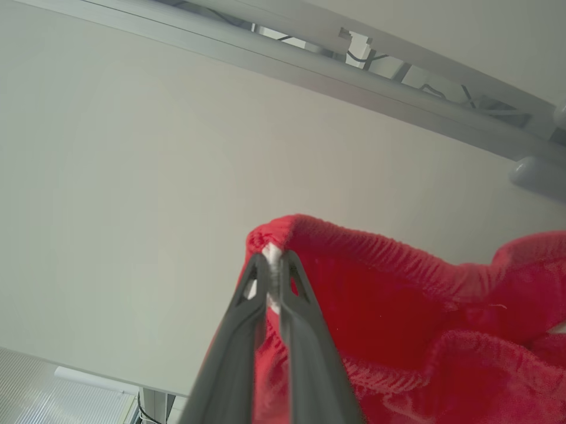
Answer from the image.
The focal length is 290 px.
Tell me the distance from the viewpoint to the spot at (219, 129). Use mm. about 385 millimetres
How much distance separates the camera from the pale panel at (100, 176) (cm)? about 44.8 centimetres
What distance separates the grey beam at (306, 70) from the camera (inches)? about 13.4 inches
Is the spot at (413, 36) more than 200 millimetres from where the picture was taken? yep
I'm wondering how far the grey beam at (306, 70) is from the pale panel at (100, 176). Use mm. about 347 millimetres
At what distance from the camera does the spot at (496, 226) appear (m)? about 0.402 metres
